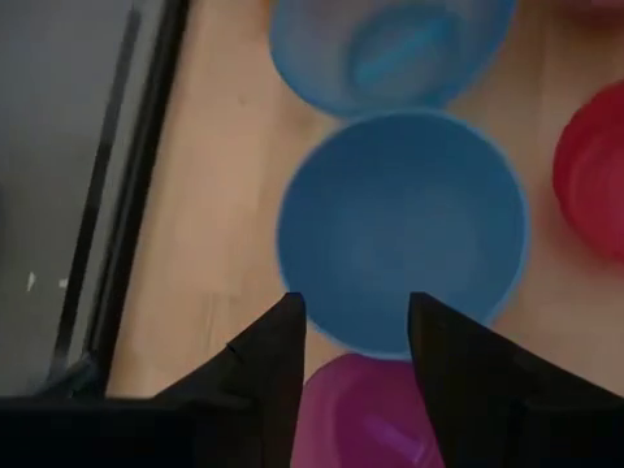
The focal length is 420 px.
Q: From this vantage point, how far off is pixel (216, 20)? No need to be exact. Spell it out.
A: Forty-four centimetres
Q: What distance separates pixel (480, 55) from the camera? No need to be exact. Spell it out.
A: Twenty-nine centimetres
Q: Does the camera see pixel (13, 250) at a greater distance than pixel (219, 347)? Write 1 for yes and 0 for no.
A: 1
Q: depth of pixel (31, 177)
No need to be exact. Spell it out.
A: One hundred sixty-nine centimetres
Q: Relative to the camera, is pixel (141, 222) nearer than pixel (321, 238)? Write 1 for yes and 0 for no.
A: 0
